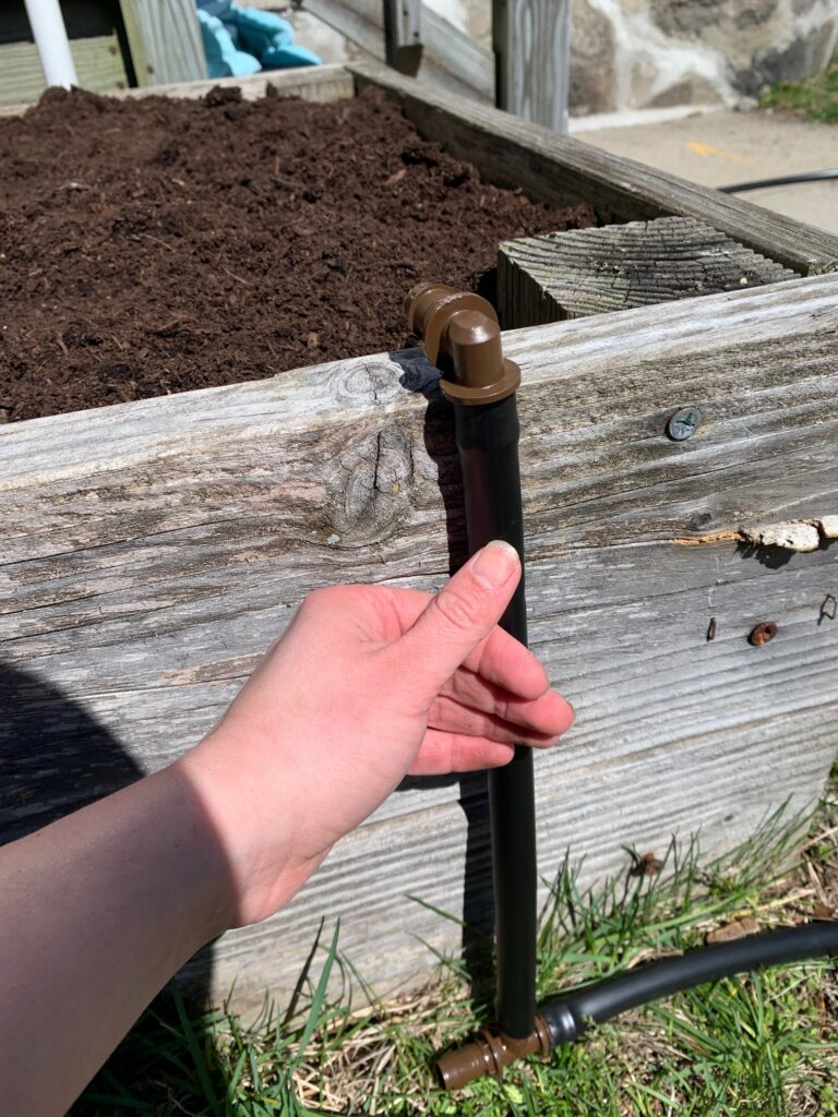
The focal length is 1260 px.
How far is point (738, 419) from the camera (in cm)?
59.5
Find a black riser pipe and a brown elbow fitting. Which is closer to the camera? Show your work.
Black riser pipe: at (512, 779), depth ≈ 64.7 cm
Brown elbow fitting: at (462, 343), depth ≈ 49.8 cm
Compare the depths: 49.8 < 64.7
Closer to the camera: brown elbow fitting
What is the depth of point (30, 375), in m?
0.710
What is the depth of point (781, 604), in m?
0.690
